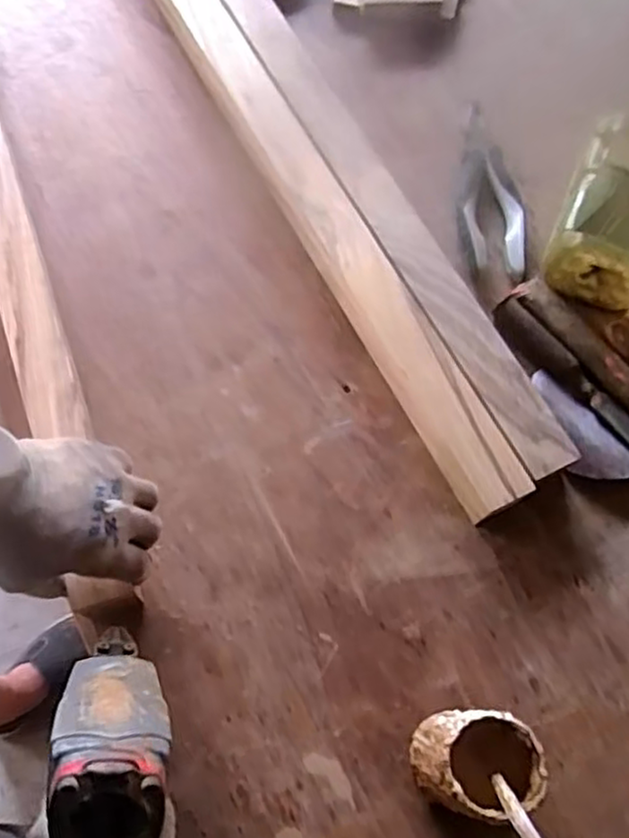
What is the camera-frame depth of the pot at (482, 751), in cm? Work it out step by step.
Opposite edges: (410, 767), (547, 767)
True size across the line of sight ~ 9.3 cm
Size in pixels = 547 - 410 = 137 px
Focal length ~ 700 px
Depth = focal length * true size / size in pixels = 700 * 9.3 / 137 = 47.5 cm
